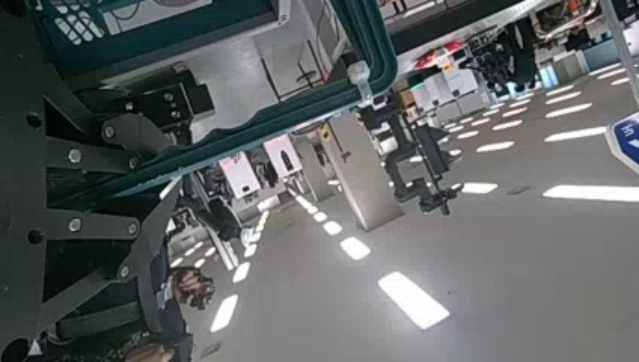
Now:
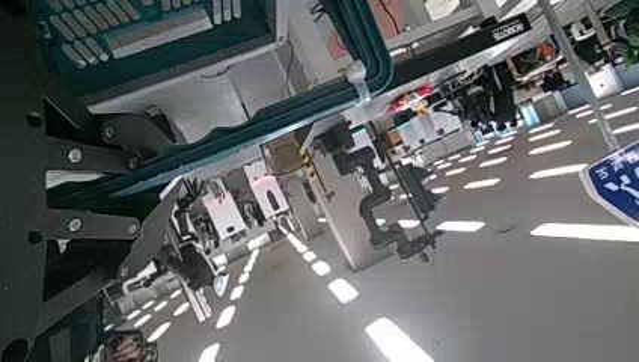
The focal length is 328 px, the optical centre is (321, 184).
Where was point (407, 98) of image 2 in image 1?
[436, 54]
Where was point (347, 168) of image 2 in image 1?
[374, 123]
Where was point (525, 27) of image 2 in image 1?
out of view
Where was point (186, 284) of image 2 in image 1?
[215, 234]
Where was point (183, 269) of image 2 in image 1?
[212, 221]
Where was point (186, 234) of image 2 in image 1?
[210, 190]
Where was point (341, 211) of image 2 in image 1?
[355, 172]
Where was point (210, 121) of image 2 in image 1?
[228, 79]
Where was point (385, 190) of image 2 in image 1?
[409, 146]
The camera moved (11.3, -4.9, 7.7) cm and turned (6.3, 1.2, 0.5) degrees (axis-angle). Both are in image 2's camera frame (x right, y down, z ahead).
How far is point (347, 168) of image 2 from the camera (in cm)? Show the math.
Match in image 1: (374, 123)
Lens distortion: small
Corrected for the turn = (374, 123) rotated by (-6.3, -1.2, -0.5) degrees = (366, 159)
Shift in x = 366 - 347 = 19 px
Pixels from centre = 366 - 321 = 45 px
Depth = (focal length × move right - pixels from centre × move ahead) / shift = (328 × 11.3 - 45 × 7.7) / 19 = (3706.4 - 346.5) / 19 = 3359.9 / 19 = 176.8 cm
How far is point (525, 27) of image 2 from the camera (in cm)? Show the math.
Match in image 1: out of view, so can't triangulate
Depth ≈ 155.3 cm
